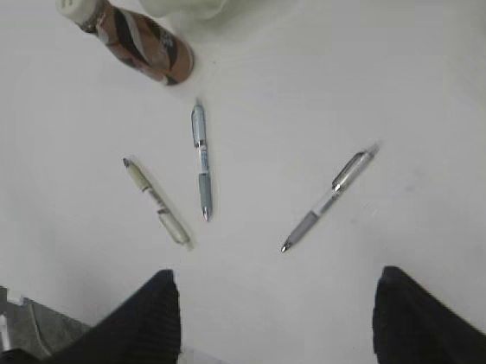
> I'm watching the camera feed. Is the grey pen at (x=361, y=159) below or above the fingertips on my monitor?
In the photo, the grey pen at (x=361, y=159) is above the fingertips.
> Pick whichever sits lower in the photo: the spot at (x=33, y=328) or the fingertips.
The spot at (x=33, y=328) is lower in the photo.
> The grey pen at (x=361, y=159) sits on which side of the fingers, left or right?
Right.
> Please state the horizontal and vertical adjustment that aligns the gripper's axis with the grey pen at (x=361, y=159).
Go 9.4 centimetres to the right and 7.6 centimetres down.
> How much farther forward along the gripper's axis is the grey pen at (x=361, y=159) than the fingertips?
Something like 30.3 centimetres.
